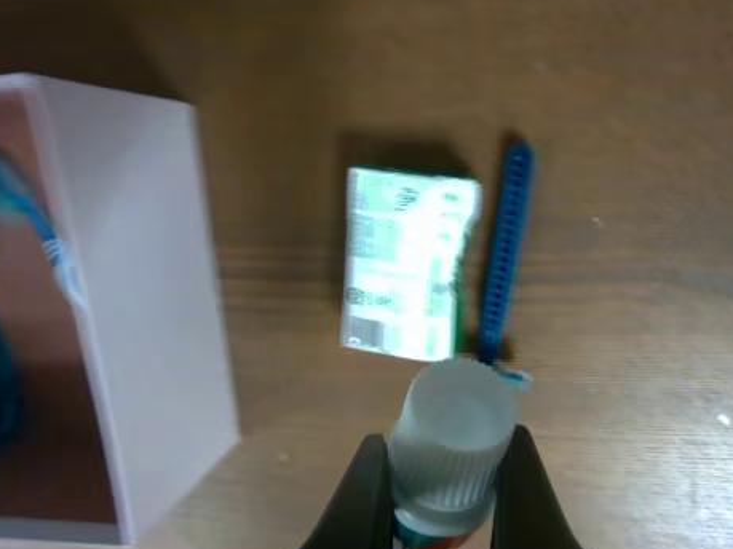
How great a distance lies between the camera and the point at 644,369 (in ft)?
0.79

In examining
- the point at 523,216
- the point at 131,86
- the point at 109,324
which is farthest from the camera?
the point at 131,86

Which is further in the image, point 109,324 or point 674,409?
point 674,409

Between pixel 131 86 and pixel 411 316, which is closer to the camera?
pixel 411 316

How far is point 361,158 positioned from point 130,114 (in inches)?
4.06

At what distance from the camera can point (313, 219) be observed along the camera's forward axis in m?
0.27

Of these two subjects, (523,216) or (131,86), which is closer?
(523,216)

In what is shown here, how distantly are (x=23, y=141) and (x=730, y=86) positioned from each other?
0.36 metres

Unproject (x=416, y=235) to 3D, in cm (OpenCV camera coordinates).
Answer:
(2.2, -1.7, 22.5)

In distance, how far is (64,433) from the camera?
343mm

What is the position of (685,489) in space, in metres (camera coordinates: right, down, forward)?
(0.161, 0.109, 0.246)

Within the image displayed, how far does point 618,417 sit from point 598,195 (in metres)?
0.11

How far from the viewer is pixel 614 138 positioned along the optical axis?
222mm

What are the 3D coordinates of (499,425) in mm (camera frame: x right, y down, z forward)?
(19, 22, 73)

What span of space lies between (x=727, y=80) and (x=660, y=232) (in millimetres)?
69

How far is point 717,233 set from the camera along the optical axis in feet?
0.72

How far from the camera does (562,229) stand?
9.32 inches

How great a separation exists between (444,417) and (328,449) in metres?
0.24

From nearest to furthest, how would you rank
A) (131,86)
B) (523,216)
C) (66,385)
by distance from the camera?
(523,216), (131,86), (66,385)

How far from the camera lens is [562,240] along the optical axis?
0.24m

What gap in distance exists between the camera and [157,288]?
24.6cm

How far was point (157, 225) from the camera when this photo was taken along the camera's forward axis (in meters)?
0.25

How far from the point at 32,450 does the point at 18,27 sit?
9.77 inches
